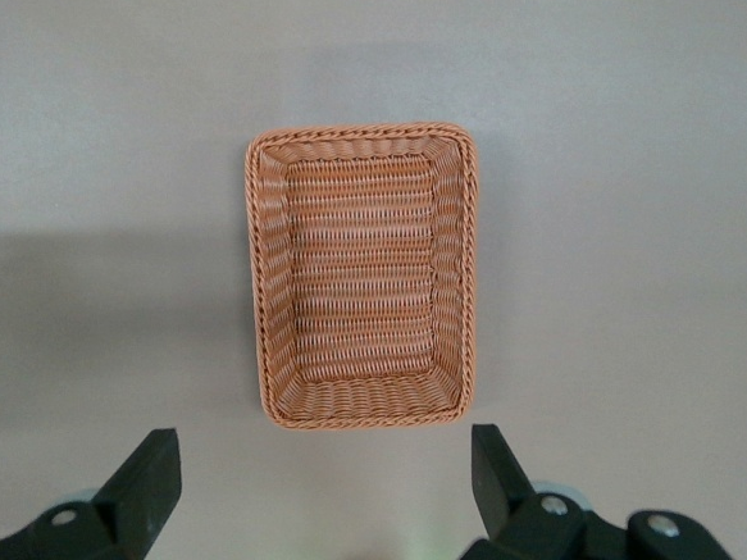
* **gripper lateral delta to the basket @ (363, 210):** right by 0.8 in
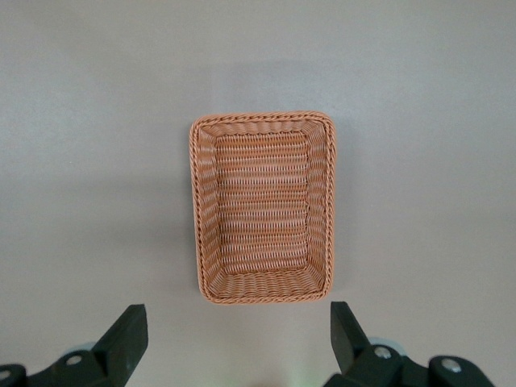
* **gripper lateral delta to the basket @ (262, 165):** right by 0.8 in
